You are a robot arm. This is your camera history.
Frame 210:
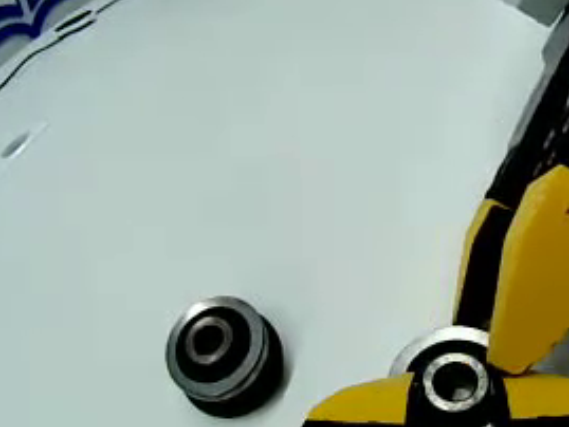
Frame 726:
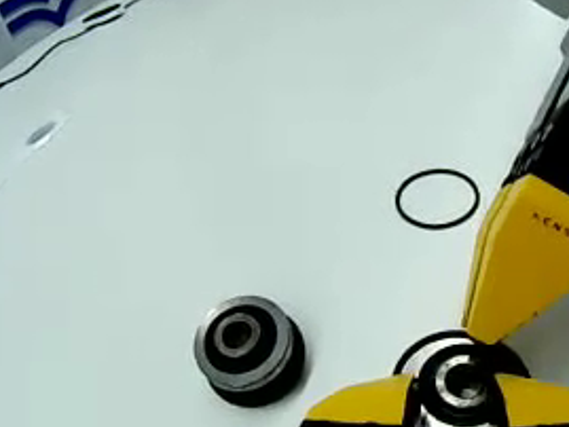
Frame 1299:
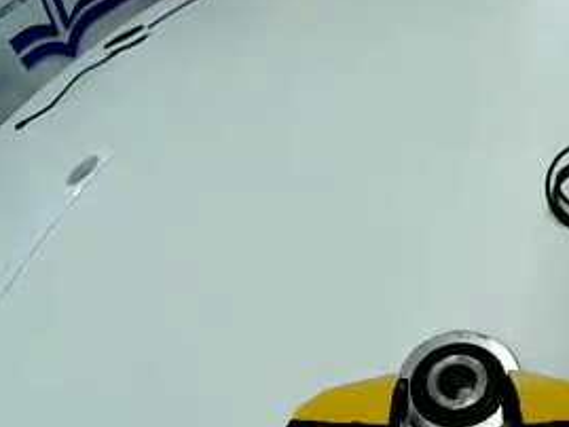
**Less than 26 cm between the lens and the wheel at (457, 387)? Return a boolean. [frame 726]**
True

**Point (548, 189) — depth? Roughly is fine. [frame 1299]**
19 cm.

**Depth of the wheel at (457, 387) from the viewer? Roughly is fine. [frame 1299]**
13 cm.

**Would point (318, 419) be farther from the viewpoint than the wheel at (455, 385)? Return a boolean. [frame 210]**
False

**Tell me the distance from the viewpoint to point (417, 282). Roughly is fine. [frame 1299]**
19 cm.

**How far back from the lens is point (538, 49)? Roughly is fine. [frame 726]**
30 cm.

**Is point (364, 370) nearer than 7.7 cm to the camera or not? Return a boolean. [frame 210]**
False

